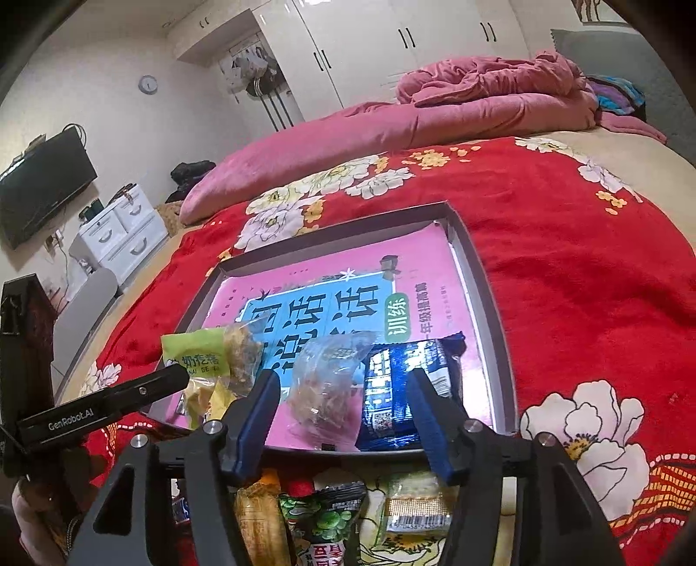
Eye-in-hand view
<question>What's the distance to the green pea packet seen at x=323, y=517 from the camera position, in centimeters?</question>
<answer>About 10.7 centimeters</answer>
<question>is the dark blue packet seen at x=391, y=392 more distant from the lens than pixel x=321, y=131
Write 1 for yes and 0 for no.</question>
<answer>0</answer>
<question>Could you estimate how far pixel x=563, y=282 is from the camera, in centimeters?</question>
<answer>About 15.6 centimeters</answer>
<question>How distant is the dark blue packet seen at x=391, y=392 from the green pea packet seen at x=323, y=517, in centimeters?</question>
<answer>About 8.0 centimeters</answer>
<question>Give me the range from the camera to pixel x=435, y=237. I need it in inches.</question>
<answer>About 9.6 inches</answer>
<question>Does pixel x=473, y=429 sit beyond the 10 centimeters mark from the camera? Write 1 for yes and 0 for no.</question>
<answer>0</answer>
